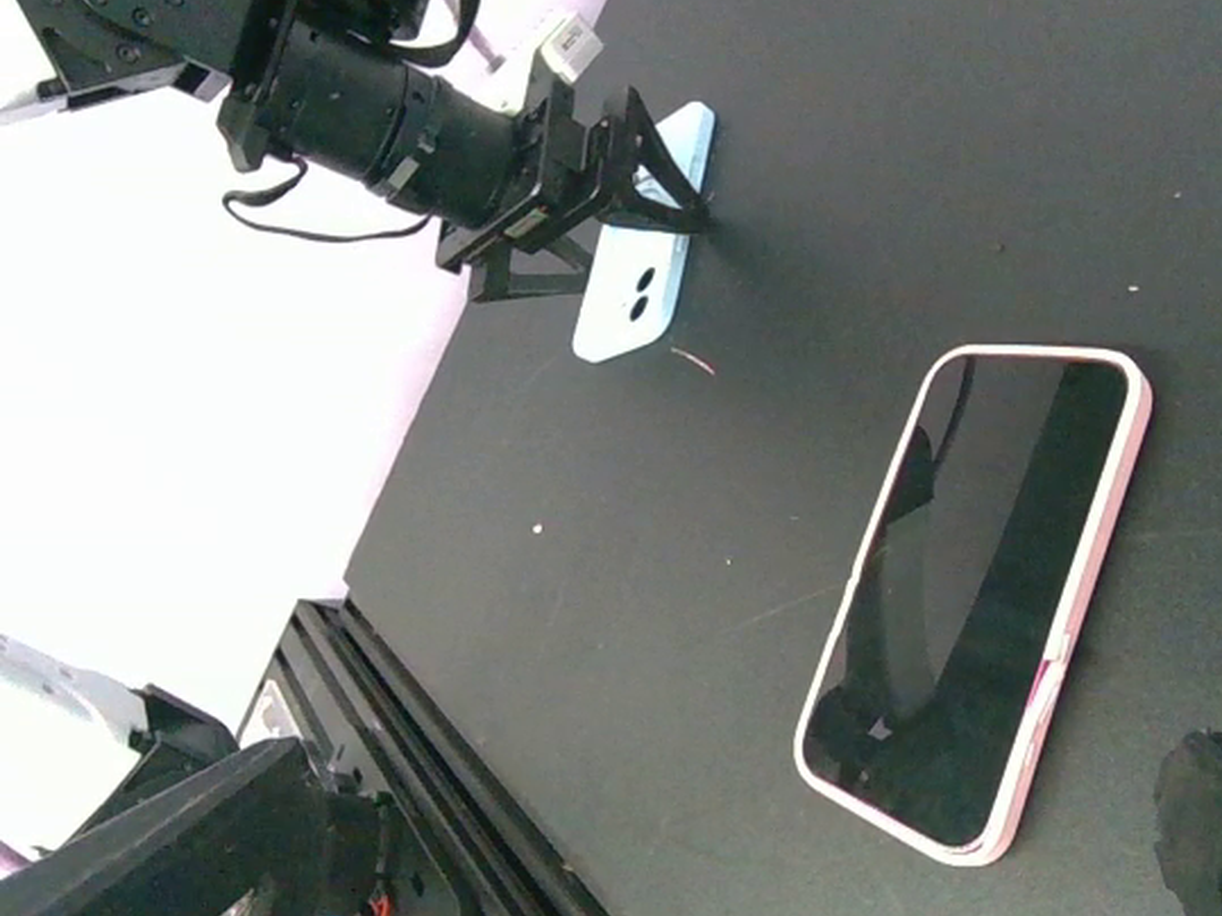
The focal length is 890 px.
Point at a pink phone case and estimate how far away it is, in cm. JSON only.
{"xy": [994, 840], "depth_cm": 23.2}
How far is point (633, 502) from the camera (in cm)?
42.6
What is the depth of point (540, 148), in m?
0.397
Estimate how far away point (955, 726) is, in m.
0.251
